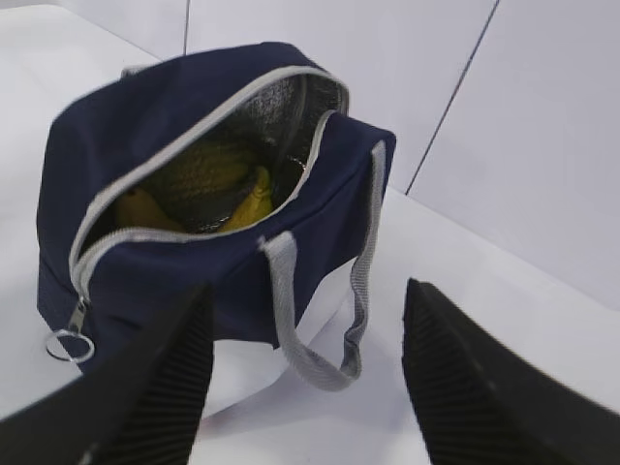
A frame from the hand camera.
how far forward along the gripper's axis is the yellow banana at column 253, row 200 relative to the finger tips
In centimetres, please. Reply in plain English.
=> The approach depth from the fingertips to the yellow banana at column 253, row 200 is about 31.0 centimetres.
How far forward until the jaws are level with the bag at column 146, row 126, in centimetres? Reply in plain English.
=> Looking down the gripper's axis, the fingertips are behind the bag at column 146, row 126 by 17.0 centimetres.
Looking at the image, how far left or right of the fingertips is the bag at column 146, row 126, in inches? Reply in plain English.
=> The sideways correction needed to align the end effector with the bag at column 146, row 126 is 3.5 inches left.
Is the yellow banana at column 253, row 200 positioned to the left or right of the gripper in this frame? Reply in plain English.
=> In this image, the yellow banana at column 253, row 200 sits on the gripper's left.
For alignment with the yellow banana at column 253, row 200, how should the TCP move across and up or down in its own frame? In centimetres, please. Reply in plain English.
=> Aligning the claw with the yellow banana at column 253, row 200 in the tool frame takes 4.5 centimetres left and 9.7 centimetres down.
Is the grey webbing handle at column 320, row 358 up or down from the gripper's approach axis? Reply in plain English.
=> For pointing at the grey webbing handle at column 320, row 358, the required vertical shift in gripper coordinates is down.
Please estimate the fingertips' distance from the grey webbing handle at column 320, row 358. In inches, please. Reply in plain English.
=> The distance separating the grey webbing handle at column 320, row 358 from the fingertips is 6.0 inches.
